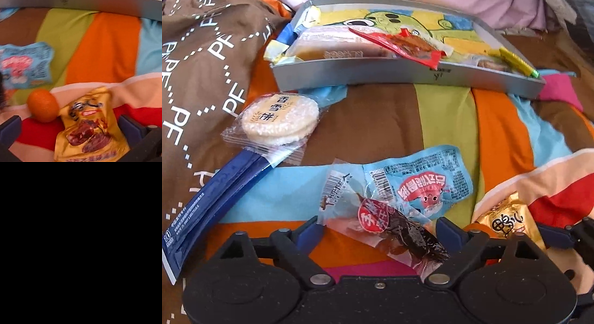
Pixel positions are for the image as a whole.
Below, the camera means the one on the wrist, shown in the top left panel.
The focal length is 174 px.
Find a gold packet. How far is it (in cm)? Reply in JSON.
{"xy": [88, 135], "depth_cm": 14.2}
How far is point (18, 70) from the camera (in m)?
0.214
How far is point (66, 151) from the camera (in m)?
0.136
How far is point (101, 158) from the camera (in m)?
0.129
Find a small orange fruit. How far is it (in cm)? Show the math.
Pixel: (43, 105)
Edges: (35, 89), (49, 122)
Span in pixels = √((49 − 35)² + (122 − 89)²) = 36 px
Actual span ≈ 3.6 cm
Depth = focal length × actual span / span in pixels = 174 × 3.6 / 36 = 17.4 cm
